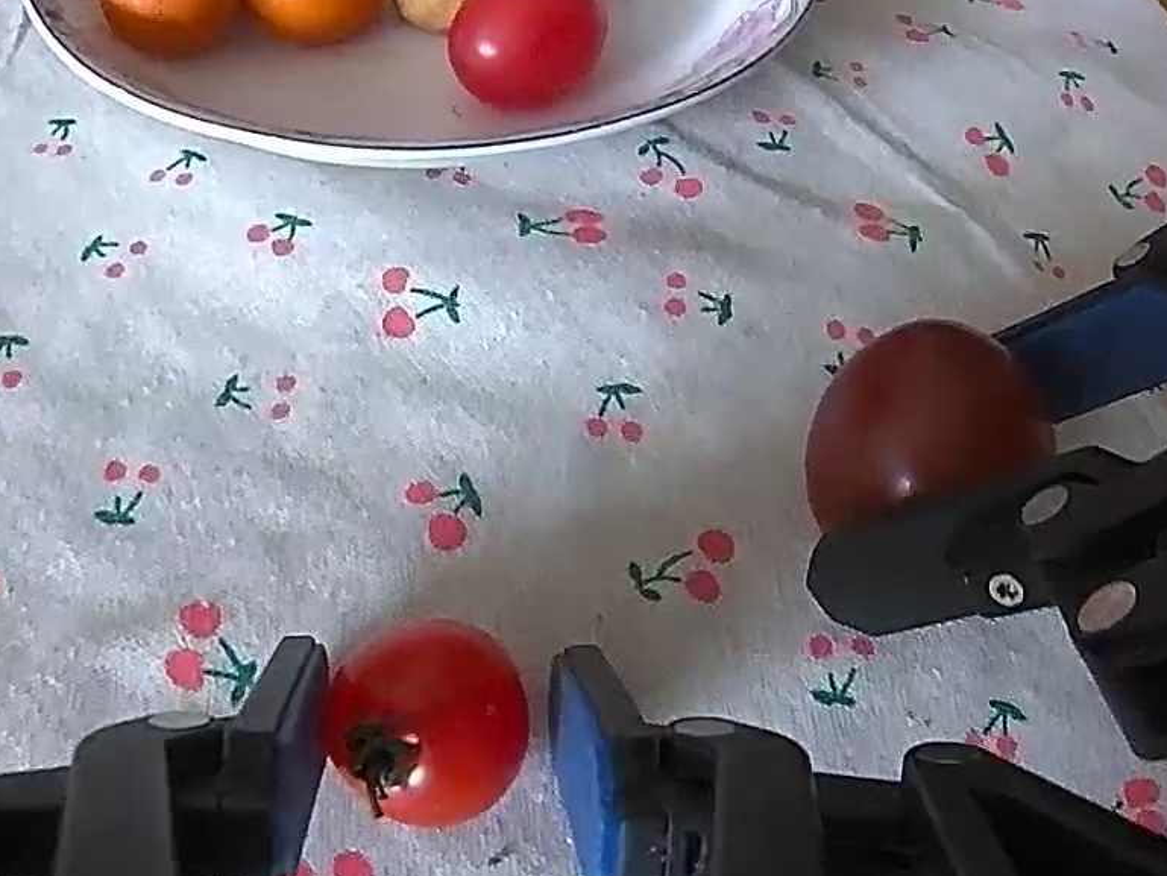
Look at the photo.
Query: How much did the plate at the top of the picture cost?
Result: The photo doesn't show what the plate cost, so I can't tell.
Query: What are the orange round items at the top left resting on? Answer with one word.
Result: Plate
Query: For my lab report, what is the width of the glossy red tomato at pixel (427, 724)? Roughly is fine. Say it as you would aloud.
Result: three centimetres
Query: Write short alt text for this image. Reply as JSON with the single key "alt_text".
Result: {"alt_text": "Two robot grippers with tomatoes over a cherry-patterned tablecloth, with a plate of round produce at the top."}
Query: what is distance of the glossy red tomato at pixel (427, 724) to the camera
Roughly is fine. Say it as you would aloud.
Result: fourteen centimetres
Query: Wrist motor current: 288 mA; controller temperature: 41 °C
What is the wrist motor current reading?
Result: The wrist motor current is 288 mA.
